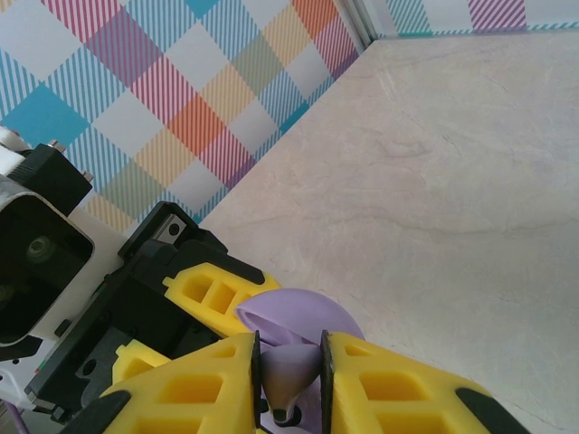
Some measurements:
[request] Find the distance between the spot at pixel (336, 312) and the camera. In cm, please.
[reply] Its depth is about 10.7 cm.
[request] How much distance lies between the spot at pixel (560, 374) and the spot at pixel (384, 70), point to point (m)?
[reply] I'd say 0.559 m.
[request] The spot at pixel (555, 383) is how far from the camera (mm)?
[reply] 268 mm from the camera.
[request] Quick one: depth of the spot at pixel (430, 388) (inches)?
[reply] Depth: 2.4 in.
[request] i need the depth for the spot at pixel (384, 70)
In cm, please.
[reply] Maybe 66.4 cm.
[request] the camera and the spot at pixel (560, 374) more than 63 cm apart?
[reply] nope
